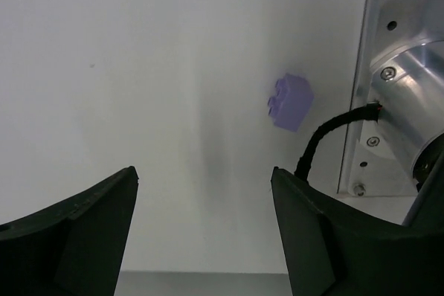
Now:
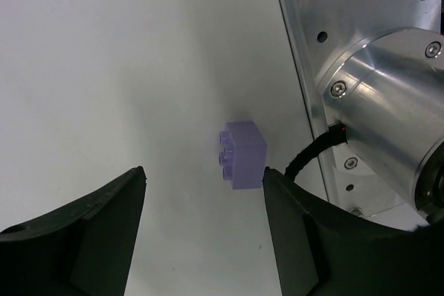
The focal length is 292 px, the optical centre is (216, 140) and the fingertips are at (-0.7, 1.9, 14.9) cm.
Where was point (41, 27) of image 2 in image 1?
out of view
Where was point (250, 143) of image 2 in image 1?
[300, 95]
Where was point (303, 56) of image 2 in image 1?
[369, 38]
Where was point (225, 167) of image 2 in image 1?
[273, 107]
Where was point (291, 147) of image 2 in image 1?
[330, 108]
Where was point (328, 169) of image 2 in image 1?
[352, 140]
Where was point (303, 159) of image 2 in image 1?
[335, 123]
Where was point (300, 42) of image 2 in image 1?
[372, 25]
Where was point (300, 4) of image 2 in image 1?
out of view
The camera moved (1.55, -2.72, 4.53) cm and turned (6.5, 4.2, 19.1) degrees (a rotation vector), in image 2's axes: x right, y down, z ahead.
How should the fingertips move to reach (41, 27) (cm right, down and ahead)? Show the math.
Match in image 1: out of view, so can't triangulate
Depth ≈ 14.9 cm
Right of the camera ≈ -9.1 cm
Down from the camera ≈ -5.8 cm
From the fingertips = (right, down, depth) - fingertips = (-9.1, -5.8, 14.9) - (-0.7, 1.9, 14.9) = (-8.4, -7.7, 0.0) cm
Would the fingertips close on that exact spot? no
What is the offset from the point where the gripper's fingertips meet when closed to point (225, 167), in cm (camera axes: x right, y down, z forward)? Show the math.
Match in image 1: (273, 107)
Lens distortion: small
Without the rotation = (273, 107) rotated by (-6.5, -4.2, -19.1) degrees = (243, 127)
Disparity in y = 127 - 167 = -40 px
Pixels from centre = 127 - 140 = -13 px
Depth = (focal length × move down - pixels from centre × move ahead) / disparity = (292 × (-2.72) - (-13) × 4.53) / (-40) = (-794.24 - (-58.89)) / (-40) = -735.35 / (-40) = 18.4 cm
Right of the camera = (x - centre x) × depth / focal length = (225 - 216) × 18.4 / 292 = 0.6 cm
Down from the camera = (y - centre y) × depth / focal length = (167 - 140) × 18.4 / 292 = 1.7 cm
From the fingertips = (right, down, depth) - fingertips = (0.6, 1.7, 18.4) - (-0.7, 1.9, 14.9) = (1.3, -0.2, 3.5) cm
Would the fingertips close on that exact spot? no
